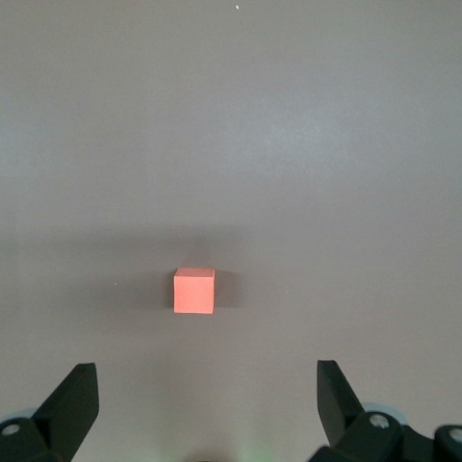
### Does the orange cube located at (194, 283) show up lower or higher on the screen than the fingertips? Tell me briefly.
The orange cube located at (194, 283) is higher in the picture.

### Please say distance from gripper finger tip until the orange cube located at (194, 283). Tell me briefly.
Looks like 16.8 inches.

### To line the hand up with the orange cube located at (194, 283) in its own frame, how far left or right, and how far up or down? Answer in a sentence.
The gripper should go 1.7 inches left and 2.7 inches down.

